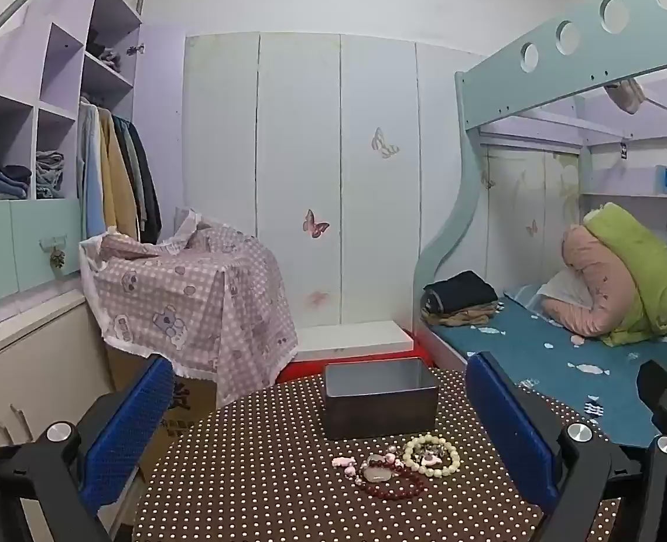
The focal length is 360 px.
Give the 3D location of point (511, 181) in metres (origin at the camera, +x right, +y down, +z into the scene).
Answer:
(1.000, -0.487, 1.814)

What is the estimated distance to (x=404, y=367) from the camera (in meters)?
0.495

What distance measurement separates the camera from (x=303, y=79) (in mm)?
1593

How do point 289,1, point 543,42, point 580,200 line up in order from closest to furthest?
point 543,42, point 289,1, point 580,200

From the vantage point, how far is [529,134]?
1738 millimetres

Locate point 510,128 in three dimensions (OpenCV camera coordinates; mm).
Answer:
(981, -771, 1716)

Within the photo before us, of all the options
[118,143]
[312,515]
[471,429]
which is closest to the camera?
[312,515]

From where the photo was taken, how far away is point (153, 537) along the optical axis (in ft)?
0.801

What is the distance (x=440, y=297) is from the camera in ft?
5.290

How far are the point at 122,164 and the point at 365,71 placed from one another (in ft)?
4.042

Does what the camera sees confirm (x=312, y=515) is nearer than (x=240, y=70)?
Yes

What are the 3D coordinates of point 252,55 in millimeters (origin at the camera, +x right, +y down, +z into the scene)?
(-395, -1058, 1533)

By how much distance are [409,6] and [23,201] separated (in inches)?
79.49

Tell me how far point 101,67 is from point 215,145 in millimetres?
677

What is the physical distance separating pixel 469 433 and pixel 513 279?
172.7 centimetres

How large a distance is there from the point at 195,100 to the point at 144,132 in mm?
294

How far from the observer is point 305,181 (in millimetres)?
1685

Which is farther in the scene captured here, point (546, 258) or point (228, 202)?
point (546, 258)

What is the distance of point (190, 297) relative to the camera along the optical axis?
0.929 metres

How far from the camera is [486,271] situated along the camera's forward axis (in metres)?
1.881

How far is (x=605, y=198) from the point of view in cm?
166.9

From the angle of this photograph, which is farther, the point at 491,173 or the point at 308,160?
the point at 491,173

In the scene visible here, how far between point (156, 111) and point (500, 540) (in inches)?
72.50
